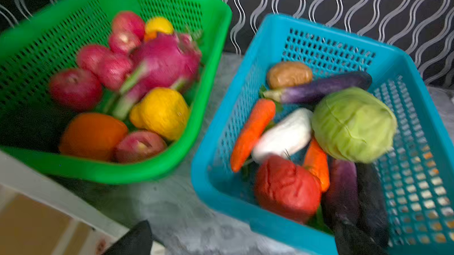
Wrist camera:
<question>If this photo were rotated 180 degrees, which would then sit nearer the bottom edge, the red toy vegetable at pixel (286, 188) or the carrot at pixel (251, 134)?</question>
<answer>The carrot.</answer>
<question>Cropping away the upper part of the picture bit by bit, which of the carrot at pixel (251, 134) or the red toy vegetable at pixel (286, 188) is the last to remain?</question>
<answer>The red toy vegetable.</answer>
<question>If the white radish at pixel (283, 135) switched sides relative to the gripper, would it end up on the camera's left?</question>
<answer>Yes.</answer>
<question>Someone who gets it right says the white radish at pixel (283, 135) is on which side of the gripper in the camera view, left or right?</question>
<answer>Right.</answer>
